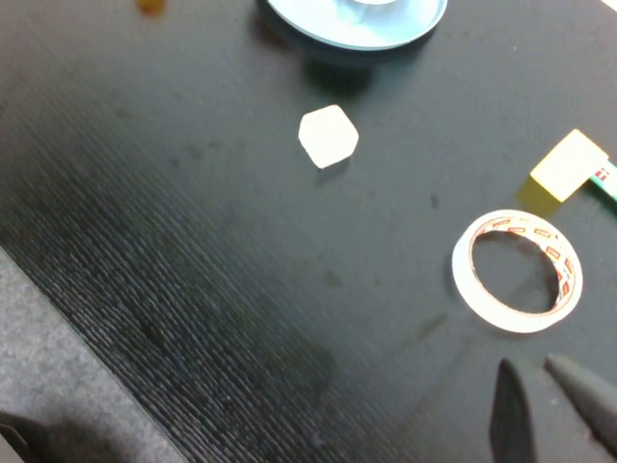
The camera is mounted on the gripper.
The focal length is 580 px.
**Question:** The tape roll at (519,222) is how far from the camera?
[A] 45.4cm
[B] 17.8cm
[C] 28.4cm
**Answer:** [A]

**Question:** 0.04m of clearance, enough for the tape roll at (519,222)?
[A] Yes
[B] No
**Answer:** [B]

